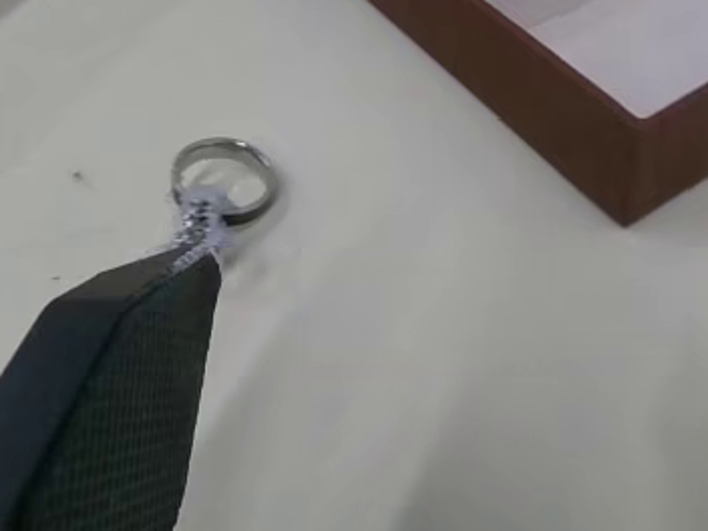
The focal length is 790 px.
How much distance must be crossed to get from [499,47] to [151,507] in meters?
0.126

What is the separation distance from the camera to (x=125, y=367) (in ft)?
0.240

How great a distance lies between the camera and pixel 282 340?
156 mm

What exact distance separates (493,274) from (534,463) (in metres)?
0.041

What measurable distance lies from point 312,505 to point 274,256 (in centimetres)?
5.5

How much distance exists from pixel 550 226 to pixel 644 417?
48 millimetres

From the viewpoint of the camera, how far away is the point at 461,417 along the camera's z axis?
0.460 ft

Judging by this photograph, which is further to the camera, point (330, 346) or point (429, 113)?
point (429, 113)

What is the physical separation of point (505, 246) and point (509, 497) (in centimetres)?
5.4

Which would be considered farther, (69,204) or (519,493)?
(69,204)

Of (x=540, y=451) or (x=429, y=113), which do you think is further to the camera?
(x=429, y=113)

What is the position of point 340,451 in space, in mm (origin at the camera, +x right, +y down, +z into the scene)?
(-2, 32, 140)

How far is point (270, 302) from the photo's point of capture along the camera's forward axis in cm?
16.2

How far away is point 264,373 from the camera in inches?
5.99

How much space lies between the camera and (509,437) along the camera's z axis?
5.37 inches

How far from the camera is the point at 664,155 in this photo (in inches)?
5.79

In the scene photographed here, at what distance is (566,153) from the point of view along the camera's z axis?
0.543 feet

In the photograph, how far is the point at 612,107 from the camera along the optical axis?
0.143m

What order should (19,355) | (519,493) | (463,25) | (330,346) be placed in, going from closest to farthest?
(19,355) → (519,493) → (330,346) → (463,25)

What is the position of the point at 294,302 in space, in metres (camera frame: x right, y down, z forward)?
(-0.012, 0.007, 0.161)

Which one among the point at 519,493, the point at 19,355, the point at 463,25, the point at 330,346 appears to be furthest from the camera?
the point at 463,25

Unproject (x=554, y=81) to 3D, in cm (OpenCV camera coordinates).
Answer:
(4.1, -3.8, 15.7)
